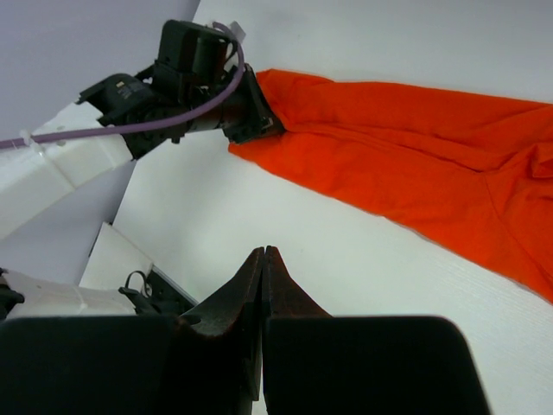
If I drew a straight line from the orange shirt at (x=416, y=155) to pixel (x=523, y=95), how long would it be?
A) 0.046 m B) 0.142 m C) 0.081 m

B)

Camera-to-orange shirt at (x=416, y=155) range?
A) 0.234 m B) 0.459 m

B)

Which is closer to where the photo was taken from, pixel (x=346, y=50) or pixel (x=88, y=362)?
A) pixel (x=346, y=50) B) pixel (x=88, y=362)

B)

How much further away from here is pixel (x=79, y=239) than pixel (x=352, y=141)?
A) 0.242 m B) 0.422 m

A)

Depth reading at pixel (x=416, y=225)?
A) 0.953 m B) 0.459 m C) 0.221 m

B)

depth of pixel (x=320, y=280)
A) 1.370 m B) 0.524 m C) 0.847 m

B)

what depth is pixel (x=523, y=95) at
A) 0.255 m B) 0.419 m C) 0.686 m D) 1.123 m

B)

